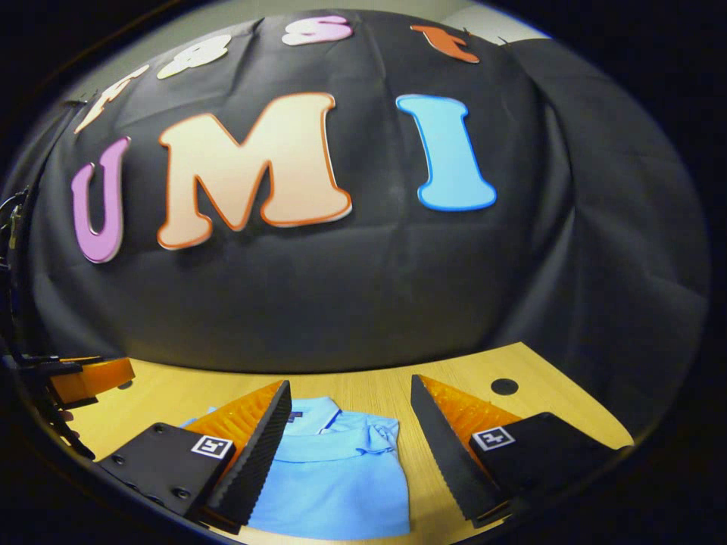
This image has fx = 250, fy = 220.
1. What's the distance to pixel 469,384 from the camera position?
Looking through the camera, pixel 469,384 is about 14.3 in away.
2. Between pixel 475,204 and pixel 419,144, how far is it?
Pixel 475,204 lies at a distance from pixel 419,144 of about 6.7 in.
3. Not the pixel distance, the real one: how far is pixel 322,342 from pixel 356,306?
The distance from pixel 322,342 to pixel 356,306 is 4.0 in.
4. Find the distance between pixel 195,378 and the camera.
In camera coordinates, pixel 195,378 has a depth of 15.1 in.
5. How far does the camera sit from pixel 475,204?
Pixel 475,204 lies at roughly 16.5 in from the camera.
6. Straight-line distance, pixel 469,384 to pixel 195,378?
A straight line from pixel 469,384 to pixel 195,378 would be 22.1 in long.
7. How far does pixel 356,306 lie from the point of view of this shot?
From the look of it, pixel 356,306 is 16.5 in from the camera.
